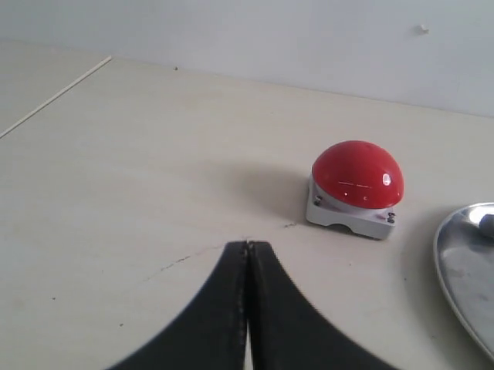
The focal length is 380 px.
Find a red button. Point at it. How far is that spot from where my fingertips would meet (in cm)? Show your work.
Where the fingertips would meet: pixel (250, 268), depth ~ 12.0 cm
Red button: pixel (356, 171), depth ~ 35.3 cm
Ahead = object depth - fingertip depth = 35.3 - 12.0 = 23.3 cm
Right of the fingertips ~ 10.2 cm
Down from the fingertips ~ -2.8 cm
Straight-line distance = sqrt(ahead**2 + right**2 + down**2) = sqrt(23.3**2 + 10.2**2 + (-2.8)**2) = 25.6 cm
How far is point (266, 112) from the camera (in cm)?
59.2
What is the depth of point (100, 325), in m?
0.282
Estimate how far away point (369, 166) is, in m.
0.354
